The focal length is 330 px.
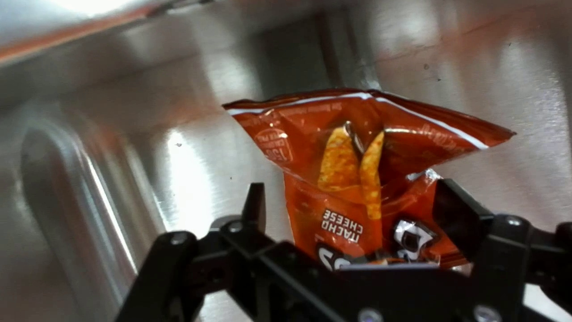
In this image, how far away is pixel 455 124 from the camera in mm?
145

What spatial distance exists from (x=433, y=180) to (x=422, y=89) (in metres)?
0.06

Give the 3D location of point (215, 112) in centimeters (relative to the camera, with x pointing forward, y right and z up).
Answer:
(20.4, -4.6, 3.1)

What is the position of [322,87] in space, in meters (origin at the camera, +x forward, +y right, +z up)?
(0.200, 0.020, 0.046)

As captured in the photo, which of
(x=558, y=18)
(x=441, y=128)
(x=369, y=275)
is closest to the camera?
(x=369, y=275)

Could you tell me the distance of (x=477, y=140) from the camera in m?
0.14

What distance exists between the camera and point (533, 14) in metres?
0.19

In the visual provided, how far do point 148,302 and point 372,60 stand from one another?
6.75 inches

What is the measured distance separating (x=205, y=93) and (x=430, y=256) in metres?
0.16

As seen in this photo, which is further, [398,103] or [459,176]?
[459,176]

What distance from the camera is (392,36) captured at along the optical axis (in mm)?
192

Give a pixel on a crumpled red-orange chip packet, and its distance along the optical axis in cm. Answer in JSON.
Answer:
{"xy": [343, 179], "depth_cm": 15.8}

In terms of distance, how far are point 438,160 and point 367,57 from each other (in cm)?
7.9

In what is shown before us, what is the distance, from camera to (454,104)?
0.20 metres

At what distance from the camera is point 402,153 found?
0.500 feet

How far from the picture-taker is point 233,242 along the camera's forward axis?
0.354 feet

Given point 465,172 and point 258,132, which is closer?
point 258,132

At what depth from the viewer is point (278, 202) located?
214 mm
